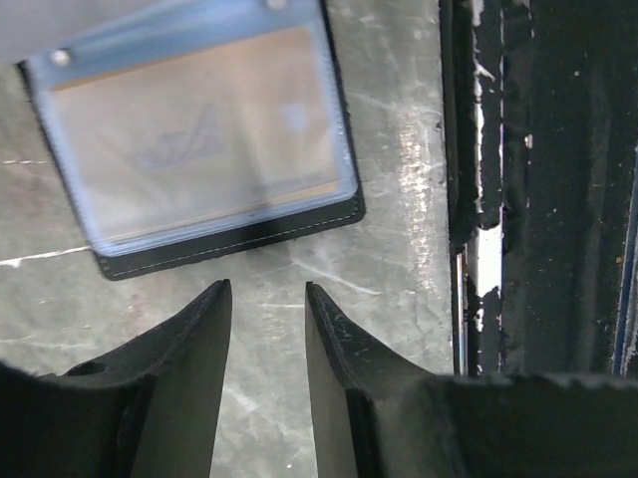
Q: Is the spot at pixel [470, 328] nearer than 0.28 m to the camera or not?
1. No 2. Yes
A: 2
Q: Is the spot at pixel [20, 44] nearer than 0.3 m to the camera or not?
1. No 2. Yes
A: 2
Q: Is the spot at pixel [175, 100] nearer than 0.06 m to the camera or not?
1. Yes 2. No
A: 2
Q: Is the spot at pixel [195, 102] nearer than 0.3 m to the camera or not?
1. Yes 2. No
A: 1
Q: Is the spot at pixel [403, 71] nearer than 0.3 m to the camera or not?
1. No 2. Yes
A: 2
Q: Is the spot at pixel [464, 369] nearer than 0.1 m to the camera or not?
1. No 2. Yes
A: 1
